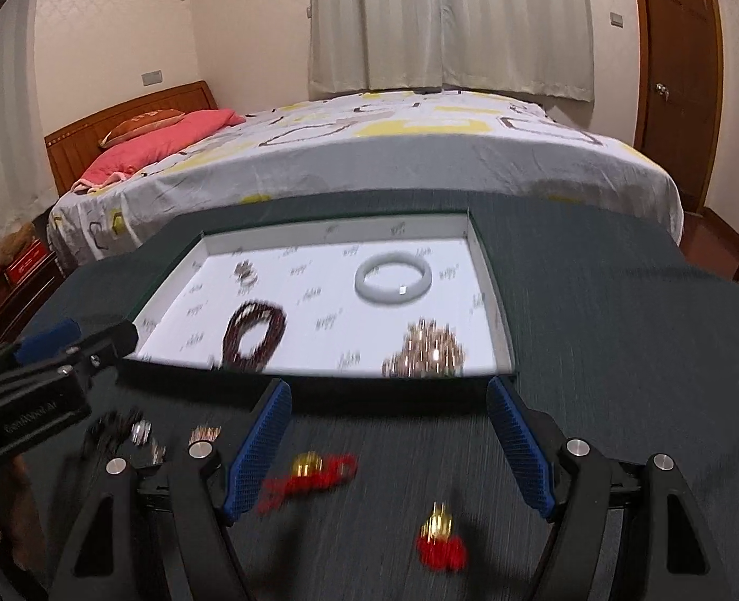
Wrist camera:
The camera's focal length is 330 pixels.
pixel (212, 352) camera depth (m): 0.249
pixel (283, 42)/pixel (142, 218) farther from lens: pixel (283, 42)
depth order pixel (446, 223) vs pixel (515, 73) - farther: pixel (515, 73)
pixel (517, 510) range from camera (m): 0.130
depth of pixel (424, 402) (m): 0.185
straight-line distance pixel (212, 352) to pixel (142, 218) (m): 0.714
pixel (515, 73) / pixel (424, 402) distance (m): 1.839
